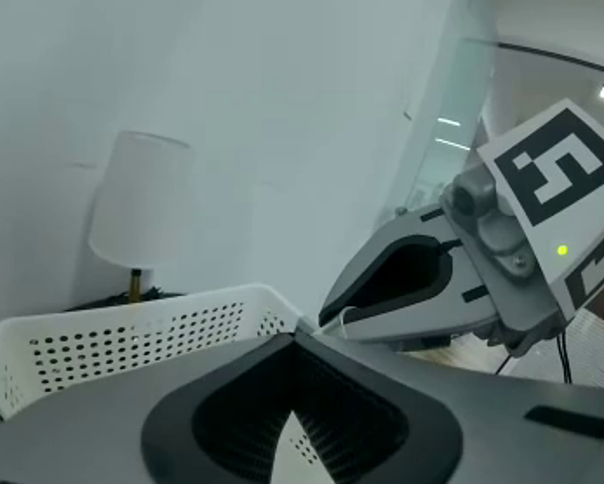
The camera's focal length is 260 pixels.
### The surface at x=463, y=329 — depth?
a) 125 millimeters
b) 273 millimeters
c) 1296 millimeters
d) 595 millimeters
a

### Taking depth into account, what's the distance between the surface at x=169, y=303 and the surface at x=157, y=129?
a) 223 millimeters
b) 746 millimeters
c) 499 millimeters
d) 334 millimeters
d

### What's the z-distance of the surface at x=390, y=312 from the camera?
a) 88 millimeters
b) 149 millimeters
b

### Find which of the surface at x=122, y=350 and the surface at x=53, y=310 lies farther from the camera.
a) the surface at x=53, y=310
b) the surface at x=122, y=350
a

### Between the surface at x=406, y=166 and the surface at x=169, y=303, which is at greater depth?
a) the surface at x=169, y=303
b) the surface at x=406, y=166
b

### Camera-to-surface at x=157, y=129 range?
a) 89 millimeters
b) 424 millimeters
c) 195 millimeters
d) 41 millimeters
b

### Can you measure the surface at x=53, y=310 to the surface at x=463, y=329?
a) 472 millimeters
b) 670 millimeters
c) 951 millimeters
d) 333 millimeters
b

